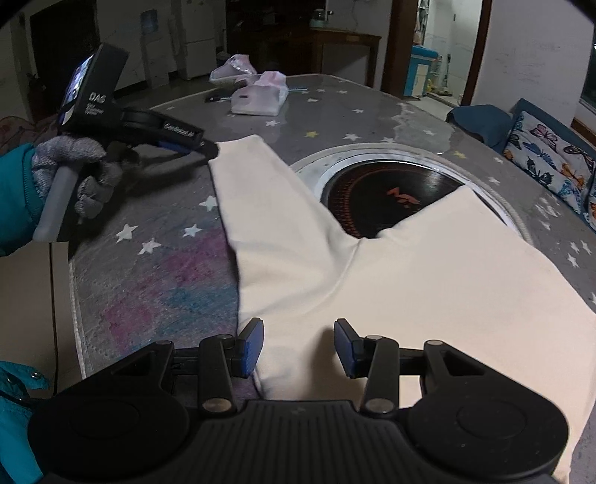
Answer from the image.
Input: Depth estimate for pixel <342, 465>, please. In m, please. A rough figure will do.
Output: 0.04 meters
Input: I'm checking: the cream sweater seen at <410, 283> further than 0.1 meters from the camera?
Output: yes
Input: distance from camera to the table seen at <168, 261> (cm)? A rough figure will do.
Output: 22 centimeters
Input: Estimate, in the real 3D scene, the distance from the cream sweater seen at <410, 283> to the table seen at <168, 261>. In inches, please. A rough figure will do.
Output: 8 inches
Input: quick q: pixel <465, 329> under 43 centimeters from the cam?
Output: yes
